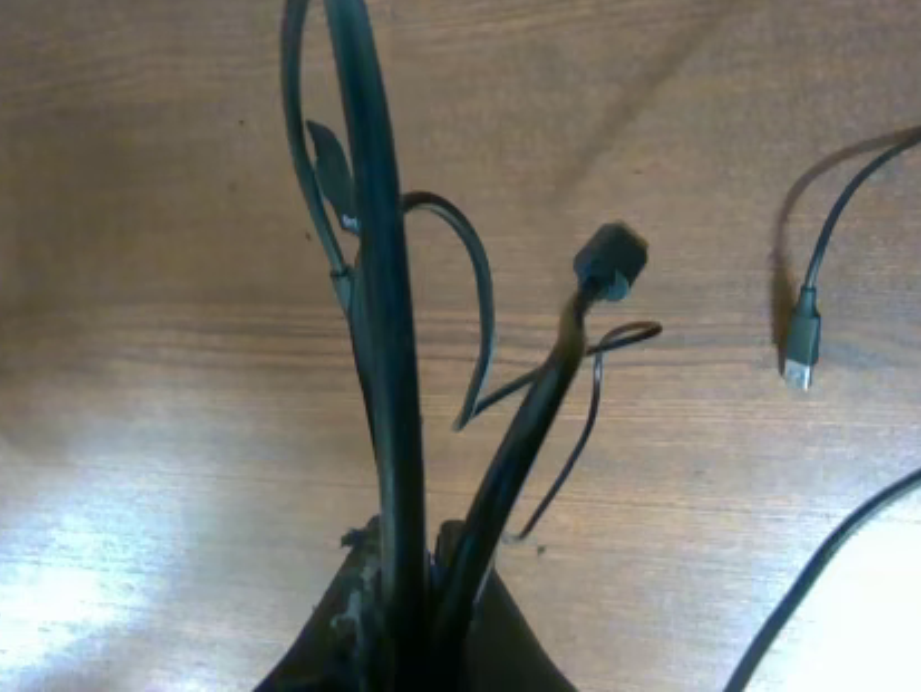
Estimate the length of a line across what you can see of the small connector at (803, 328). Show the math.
Real span ~ 4.7 cm
Edges: (795, 386), (809, 289)
Span in the image = sqrt((809 - 795)**2 + (386 - 289)**2) = 98 px
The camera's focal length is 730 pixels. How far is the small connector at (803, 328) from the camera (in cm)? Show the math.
Distance from the camera = focal length * real span / span in the image = 730 * 4.7 / 98 = 35.0 cm
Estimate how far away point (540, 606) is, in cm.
39.3
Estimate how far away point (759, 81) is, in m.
0.342
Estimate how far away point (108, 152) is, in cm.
44.9
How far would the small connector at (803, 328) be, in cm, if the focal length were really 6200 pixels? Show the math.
Distance from the camera = focal length * real span / span in the image = 6200 * 4.7 / 98 = 297.3 cm
